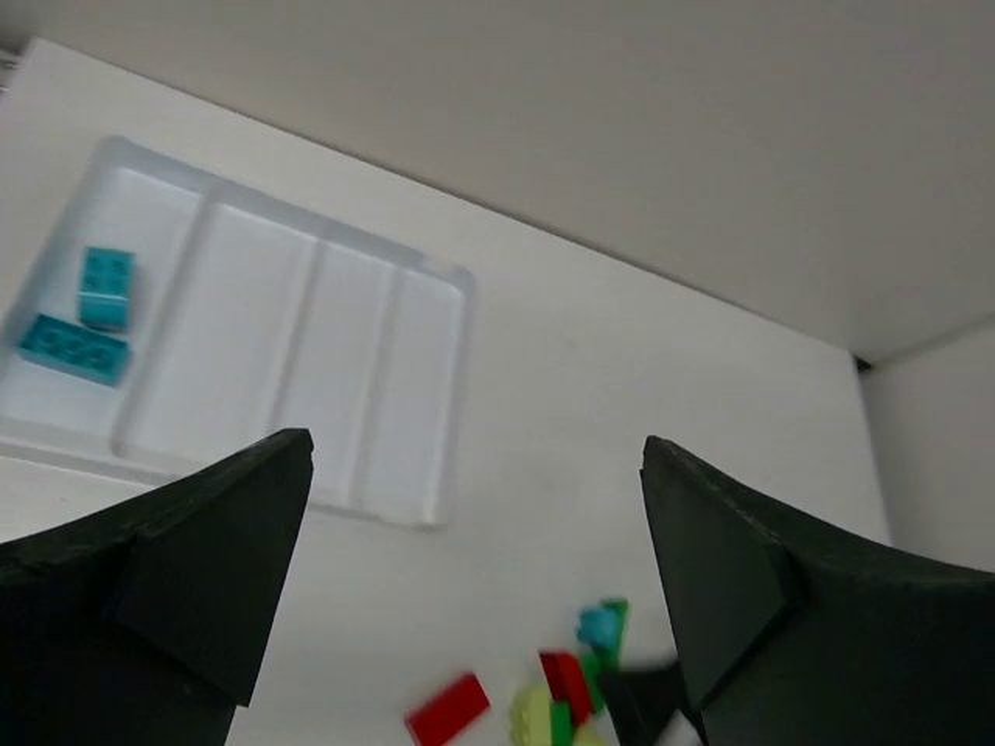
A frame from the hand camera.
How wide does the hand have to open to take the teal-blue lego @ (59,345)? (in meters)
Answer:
0.03 meters
